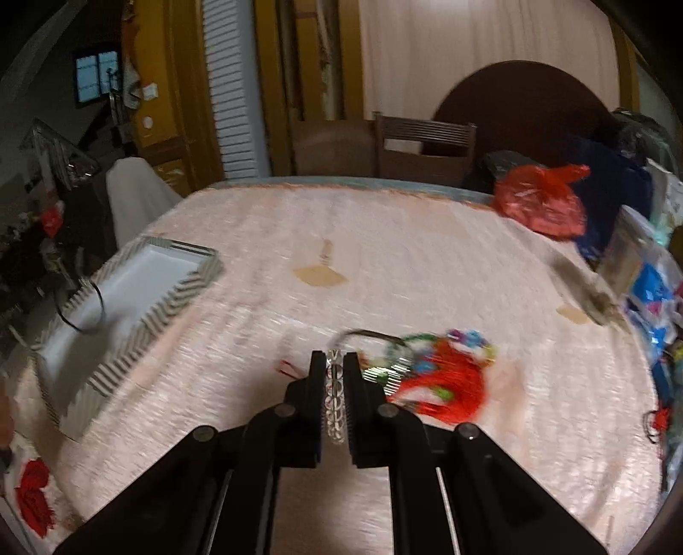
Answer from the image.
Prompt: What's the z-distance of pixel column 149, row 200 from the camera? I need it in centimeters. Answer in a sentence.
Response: From where the picture was taken, pixel column 149, row 200 is about 79.8 cm away.

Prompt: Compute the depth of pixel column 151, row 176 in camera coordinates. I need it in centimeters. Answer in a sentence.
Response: Pixel column 151, row 176 is at a depth of 78.6 cm.

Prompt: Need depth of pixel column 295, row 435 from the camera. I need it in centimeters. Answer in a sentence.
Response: Pixel column 295, row 435 lies at roughly 6.7 cm from the camera.

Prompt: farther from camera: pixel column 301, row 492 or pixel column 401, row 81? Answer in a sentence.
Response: Of pixel column 301, row 492 and pixel column 401, row 81, the more distant from the viewpoint is pixel column 401, row 81.

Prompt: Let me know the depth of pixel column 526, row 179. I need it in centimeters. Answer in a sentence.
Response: From the viewpoint of this photo, pixel column 526, row 179 is 40.3 cm away.

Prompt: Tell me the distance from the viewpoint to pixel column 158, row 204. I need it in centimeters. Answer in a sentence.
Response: The distance from the camera to pixel column 158, row 204 is 84.0 cm.

